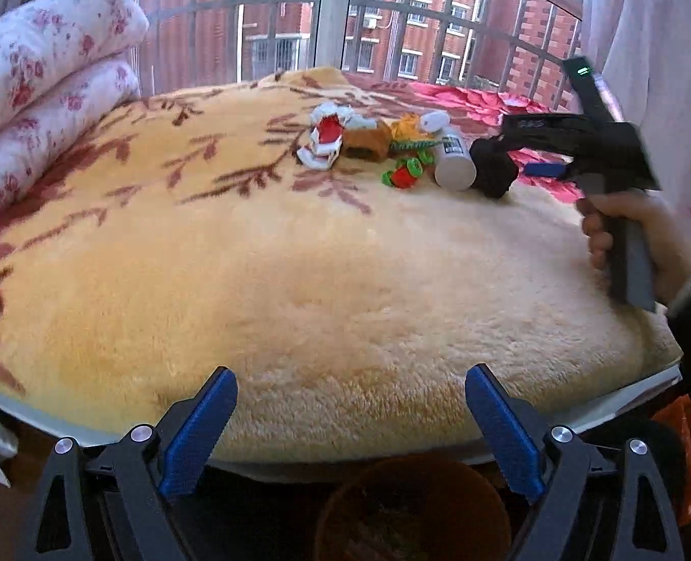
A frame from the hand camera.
Is the surface at (x=393, y=287) or is the surface at (x=153, y=445) the farther one from the camera? Return JSON. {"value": "surface at (x=393, y=287)"}
What is the direct line distance between the surface at (x=226, y=274) and the surface at (x=557, y=384) in cm? Return JSON. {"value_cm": 20}
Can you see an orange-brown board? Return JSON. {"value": false}
The surface at (x=106, y=289) vs the crumpled white-and-red paper wrapper, which is nearer the lens? Return JSON. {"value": "surface at (x=106, y=289)"}
Determine whether the surface at (x=240, y=349) is positioned farther from the camera than the small red-and-green plastic scrap. Return JSON. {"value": false}
